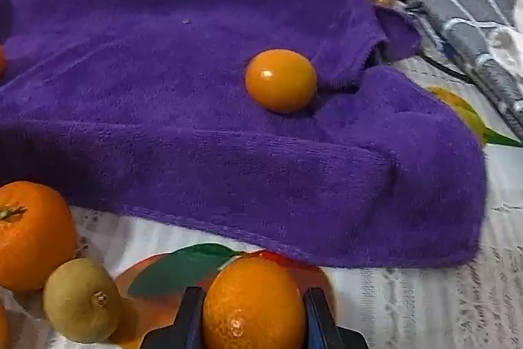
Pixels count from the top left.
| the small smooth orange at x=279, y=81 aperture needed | 3 centimeters |
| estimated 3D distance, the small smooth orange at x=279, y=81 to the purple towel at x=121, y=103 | 9 centimeters |
